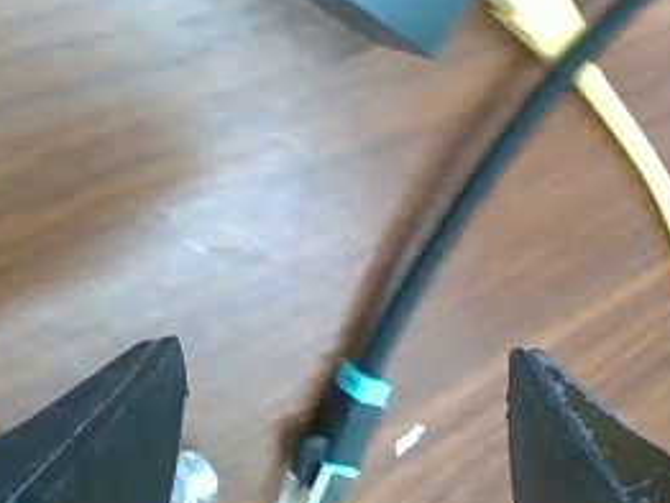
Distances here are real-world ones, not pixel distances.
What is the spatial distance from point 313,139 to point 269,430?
0.217ft

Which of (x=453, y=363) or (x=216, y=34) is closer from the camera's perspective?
(x=216, y=34)

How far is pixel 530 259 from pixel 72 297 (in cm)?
10.9

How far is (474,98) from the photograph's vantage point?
0.223 m

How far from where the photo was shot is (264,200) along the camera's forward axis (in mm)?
209

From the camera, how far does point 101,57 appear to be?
18.6 centimetres

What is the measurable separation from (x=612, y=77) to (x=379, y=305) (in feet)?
0.262

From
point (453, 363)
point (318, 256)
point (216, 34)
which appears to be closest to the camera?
point (216, 34)

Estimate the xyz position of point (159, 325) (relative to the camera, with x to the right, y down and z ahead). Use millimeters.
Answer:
(-36, 15, 207)

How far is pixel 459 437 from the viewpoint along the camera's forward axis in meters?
0.251

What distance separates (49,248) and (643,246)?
0.150 meters

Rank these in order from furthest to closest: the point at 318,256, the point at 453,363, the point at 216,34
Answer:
the point at 453,363
the point at 318,256
the point at 216,34

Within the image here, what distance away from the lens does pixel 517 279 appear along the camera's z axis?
24.4 cm

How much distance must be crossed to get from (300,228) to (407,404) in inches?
2.18

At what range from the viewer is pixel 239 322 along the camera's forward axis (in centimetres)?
21.5

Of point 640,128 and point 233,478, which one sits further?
point 640,128

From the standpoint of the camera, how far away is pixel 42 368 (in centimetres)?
19.9

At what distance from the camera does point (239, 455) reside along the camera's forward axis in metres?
0.225

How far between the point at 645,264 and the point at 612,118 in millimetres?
47

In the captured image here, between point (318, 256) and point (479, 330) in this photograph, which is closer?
point (318, 256)

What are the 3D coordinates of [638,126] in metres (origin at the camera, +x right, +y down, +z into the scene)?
(0.076, -0.032, 0.246)

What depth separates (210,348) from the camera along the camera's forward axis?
214mm

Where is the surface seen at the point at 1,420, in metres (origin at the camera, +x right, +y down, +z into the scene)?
(-0.064, 0.032, 0.199)
